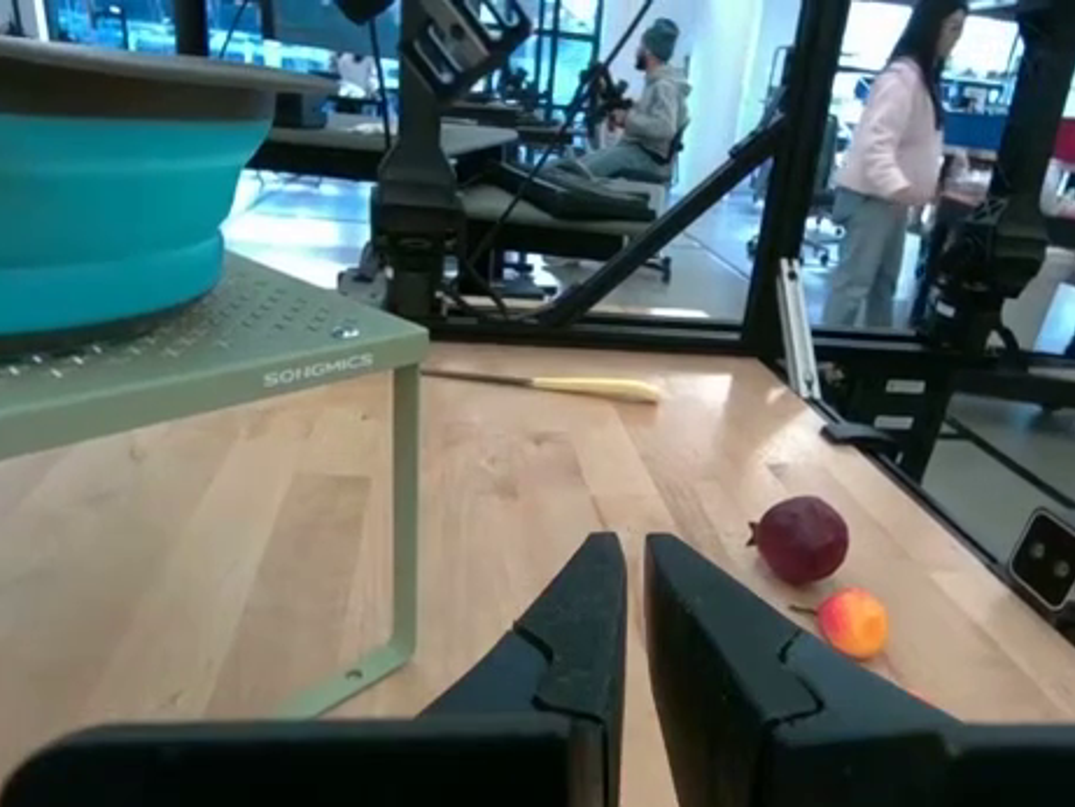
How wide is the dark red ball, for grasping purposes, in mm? Around 45mm
